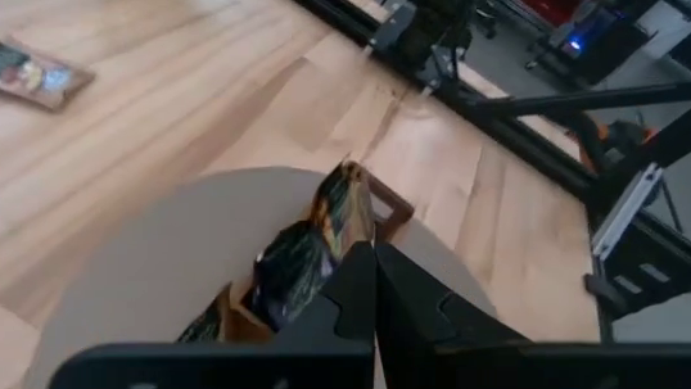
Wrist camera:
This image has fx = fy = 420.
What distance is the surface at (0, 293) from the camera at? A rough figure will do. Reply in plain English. Approximately 238 mm.
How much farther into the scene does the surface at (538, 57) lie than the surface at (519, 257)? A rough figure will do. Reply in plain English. Around 3183 mm deeper.
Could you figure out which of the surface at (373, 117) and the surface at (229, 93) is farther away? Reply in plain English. Probably the surface at (373, 117).
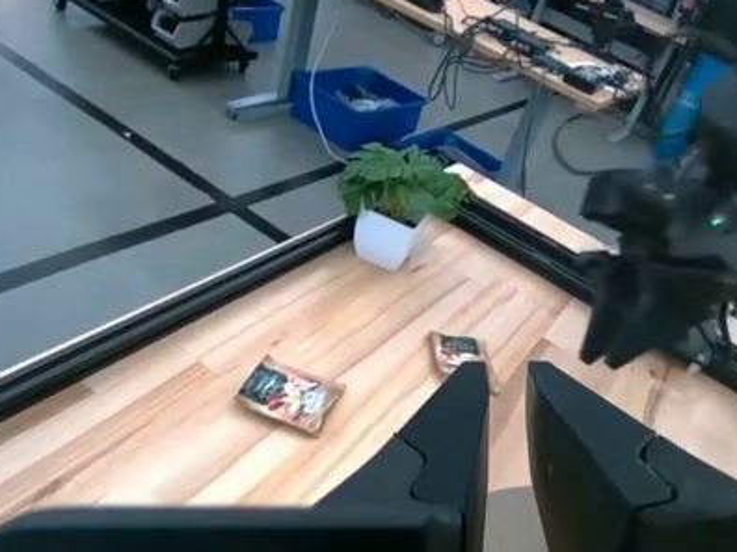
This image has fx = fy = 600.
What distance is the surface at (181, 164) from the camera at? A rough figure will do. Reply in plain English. Approximately 2465 mm.
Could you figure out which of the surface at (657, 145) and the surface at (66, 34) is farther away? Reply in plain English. Probably the surface at (657, 145).
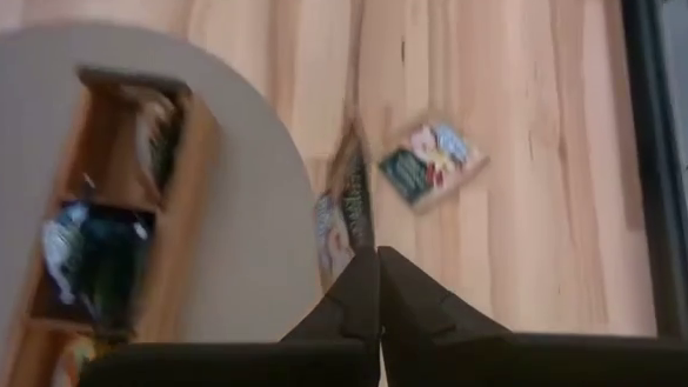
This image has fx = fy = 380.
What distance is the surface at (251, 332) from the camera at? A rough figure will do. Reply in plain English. Approximately 274 mm.
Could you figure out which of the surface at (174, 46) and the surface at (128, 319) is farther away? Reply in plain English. Probably the surface at (174, 46).
